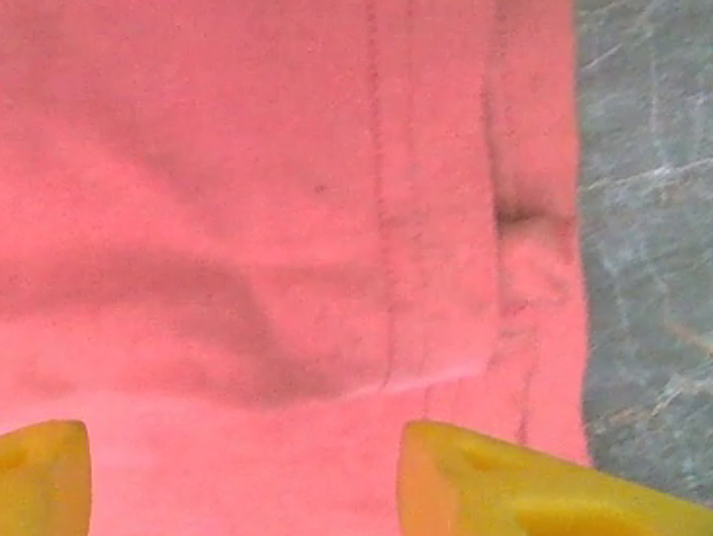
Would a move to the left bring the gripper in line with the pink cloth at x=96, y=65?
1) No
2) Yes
2)
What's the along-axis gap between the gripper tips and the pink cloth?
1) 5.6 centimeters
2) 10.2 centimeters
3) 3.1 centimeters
1)
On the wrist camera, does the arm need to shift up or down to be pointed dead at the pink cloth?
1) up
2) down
1)
